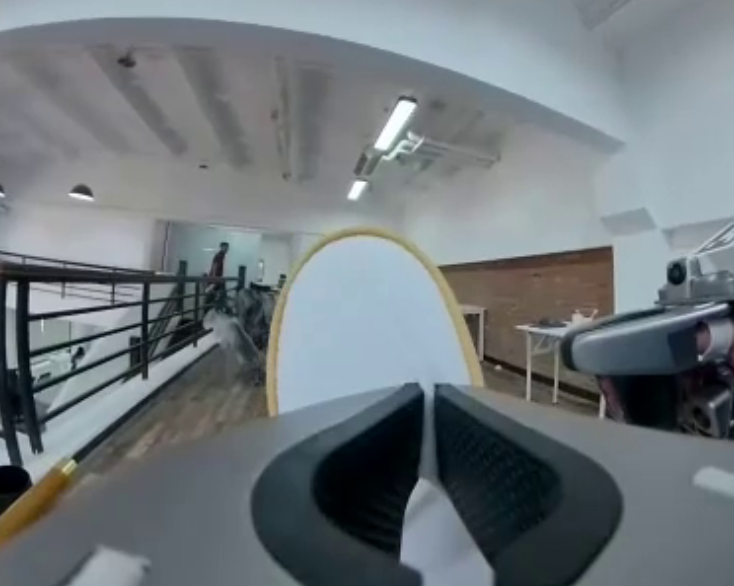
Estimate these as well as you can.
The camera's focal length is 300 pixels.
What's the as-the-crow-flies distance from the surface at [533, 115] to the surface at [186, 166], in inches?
253.7 in.
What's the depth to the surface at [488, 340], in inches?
151.9 in.
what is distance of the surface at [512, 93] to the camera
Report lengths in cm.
123.5 cm.
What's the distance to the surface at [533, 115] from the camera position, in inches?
54.7 in.
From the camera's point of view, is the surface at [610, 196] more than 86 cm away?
Yes.
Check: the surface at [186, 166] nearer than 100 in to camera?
No.
